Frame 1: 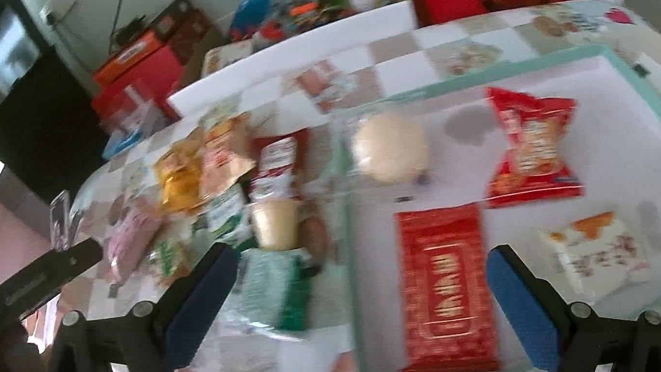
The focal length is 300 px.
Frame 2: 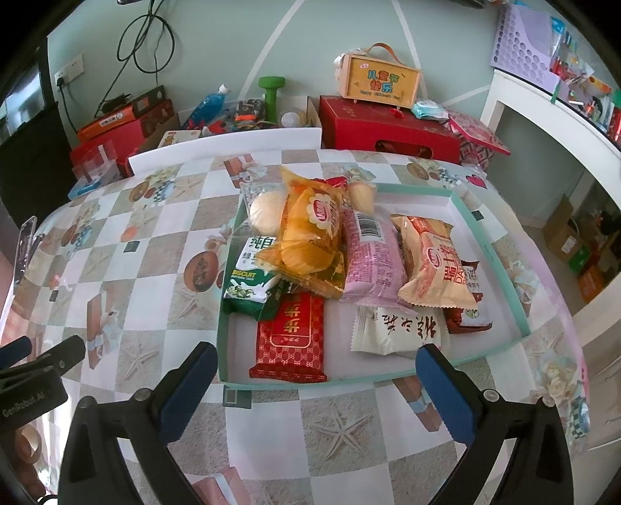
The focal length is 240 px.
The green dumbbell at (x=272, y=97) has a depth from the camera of 51 cm.
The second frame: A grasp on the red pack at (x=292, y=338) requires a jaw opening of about 5 cm.
